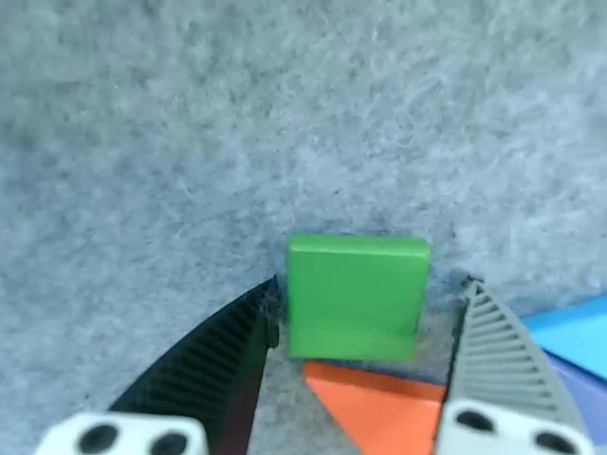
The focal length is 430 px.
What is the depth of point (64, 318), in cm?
12.5
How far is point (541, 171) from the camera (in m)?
0.10
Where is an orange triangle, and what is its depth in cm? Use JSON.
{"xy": [379, 409], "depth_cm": 12.2}
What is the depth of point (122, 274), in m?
0.12
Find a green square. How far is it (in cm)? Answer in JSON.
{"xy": [356, 299], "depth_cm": 10.8}
